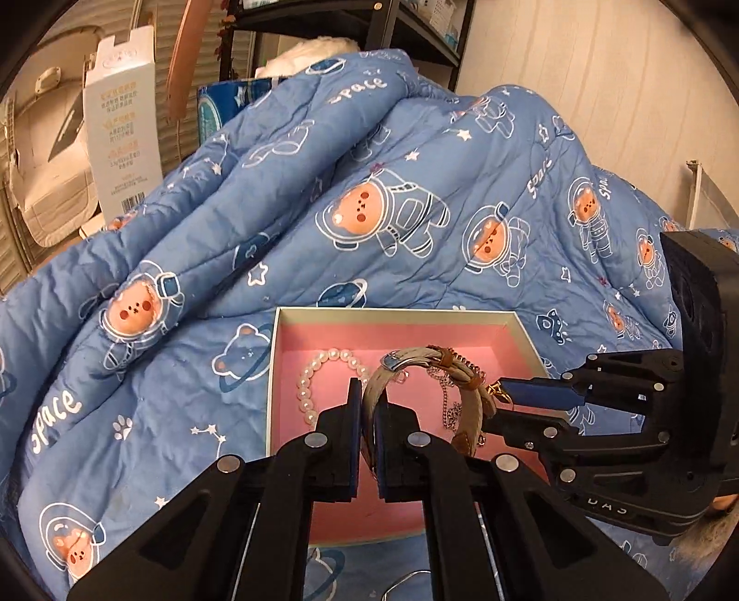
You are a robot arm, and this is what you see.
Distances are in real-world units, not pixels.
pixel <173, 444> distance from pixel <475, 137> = 34.5 cm
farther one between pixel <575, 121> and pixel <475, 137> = Pixel <575, 121>
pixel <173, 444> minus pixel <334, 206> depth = -8.9 cm
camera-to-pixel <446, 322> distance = 22.2 cm
